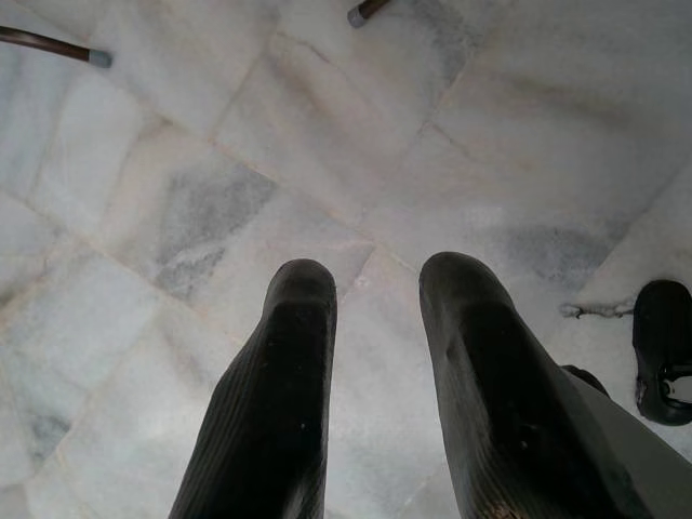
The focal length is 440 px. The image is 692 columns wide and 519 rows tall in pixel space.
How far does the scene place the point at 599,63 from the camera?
605 millimetres

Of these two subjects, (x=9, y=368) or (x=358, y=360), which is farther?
(x=9, y=368)

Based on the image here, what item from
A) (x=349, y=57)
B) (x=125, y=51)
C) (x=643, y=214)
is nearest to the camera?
(x=643, y=214)

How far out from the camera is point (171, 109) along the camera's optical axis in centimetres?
71.0

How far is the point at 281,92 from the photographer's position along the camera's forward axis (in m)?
0.679

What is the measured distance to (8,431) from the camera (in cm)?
79.1

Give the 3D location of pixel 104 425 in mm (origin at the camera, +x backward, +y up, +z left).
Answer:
(-757, -289, 427)

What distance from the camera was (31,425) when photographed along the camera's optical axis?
2.567 feet

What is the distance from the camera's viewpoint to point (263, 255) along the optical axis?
0.692 m

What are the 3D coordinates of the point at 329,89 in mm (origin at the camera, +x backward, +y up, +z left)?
(-666, 257, 32)

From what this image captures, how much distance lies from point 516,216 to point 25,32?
0.783m

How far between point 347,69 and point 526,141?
0.925 feet

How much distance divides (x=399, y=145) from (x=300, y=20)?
24.9 cm

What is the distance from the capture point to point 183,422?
0.728 m

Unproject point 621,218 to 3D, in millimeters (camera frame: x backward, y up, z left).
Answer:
(-605, 55, -374)

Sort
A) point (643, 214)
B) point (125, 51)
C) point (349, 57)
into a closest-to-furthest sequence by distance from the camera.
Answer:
point (643, 214) < point (349, 57) < point (125, 51)

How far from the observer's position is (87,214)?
746 millimetres

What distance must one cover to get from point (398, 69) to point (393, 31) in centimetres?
5.7

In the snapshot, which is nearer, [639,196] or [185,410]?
[639,196]

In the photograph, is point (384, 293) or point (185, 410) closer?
point (384, 293)

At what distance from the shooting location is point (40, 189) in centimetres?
76.3

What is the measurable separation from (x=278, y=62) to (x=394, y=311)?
423mm

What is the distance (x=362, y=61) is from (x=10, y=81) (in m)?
0.631
